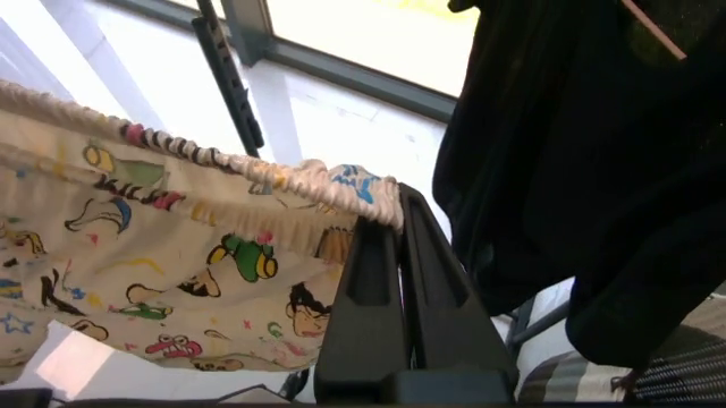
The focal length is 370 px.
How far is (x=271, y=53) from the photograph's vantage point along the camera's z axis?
129.8cm

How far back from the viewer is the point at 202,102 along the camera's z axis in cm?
122.5

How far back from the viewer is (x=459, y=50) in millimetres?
1063

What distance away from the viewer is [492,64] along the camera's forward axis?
39.9 centimetres

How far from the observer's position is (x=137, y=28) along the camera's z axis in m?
1.442

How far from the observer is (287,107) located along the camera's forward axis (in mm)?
1206

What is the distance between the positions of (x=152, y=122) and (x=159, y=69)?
257mm

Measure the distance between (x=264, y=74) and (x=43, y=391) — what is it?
110.8 cm

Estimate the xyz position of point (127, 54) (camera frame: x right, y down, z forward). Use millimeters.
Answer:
(-870, -553, 1362)

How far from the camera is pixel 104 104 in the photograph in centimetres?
123.3

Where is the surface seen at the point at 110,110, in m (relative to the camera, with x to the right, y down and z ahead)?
(-0.848, -0.313, 1.237)

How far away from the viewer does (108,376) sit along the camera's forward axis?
93.0cm

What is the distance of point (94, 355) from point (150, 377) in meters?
0.165

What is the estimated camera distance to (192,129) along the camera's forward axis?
46.17 inches

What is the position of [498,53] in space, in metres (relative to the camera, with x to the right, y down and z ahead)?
(0.147, -0.158, 0.387)
